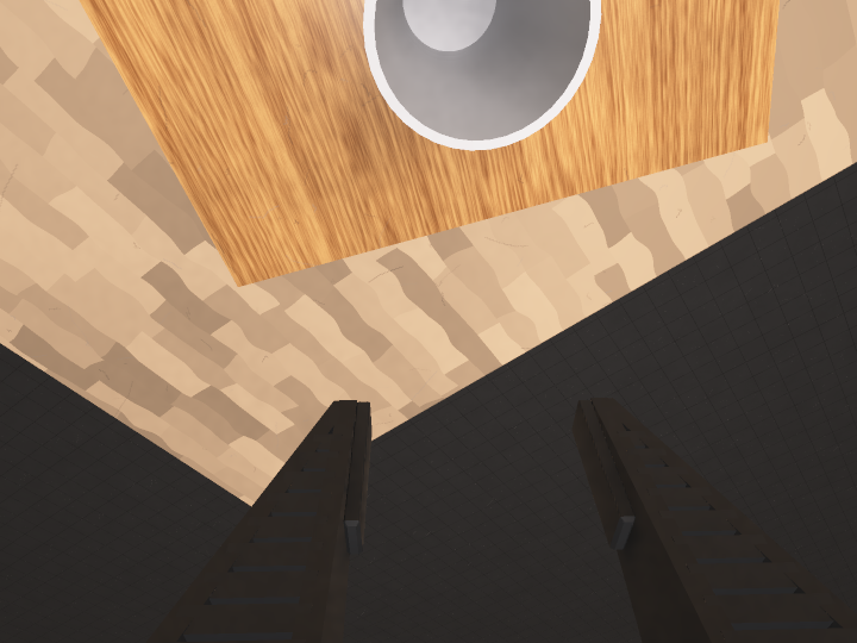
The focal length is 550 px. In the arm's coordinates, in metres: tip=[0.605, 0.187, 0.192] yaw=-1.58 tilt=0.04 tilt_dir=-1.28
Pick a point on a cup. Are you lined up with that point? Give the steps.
Cup: at (479, 64)
Spot straight below the gripper: (418, 106)
Error right in the image ≈ 0.024 m
Error up in the image ≈ 0.024 m
Image right, in the arm's axes = (cos(yaw), sin(yaw)) = (cos(-1.58), sin(-1.58)) = (-0.009, -1.000)
Image up, in the arm's axes = (-sin(yaw), cos(yaw)) = (1.000, -0.009)
Move = error right · image right + error up · image up = 0.024 · (-0.009, -1.000) + 0.024 · (1.000, -0.009) = (0.024, -0.024) m
Target = tip + move = (0.605, 0.187) + (0.024, -0.024) = (0.629, 0.163) m
Length of the move = √(0.024² + (-0.024)²) = 0.034 m
Lined up (within 0.02 m)? 0.034 ≥ 0.02, so no
